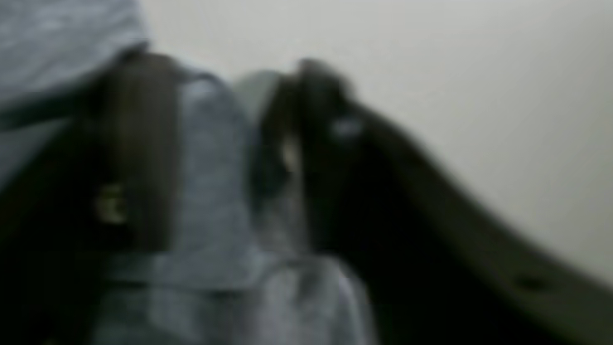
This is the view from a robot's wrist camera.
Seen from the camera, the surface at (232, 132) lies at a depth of 10.1cm.
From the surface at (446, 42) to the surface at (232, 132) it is 6.0cm.
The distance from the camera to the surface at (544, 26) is 12.3cm.
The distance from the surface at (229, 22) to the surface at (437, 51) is 5.3cm.
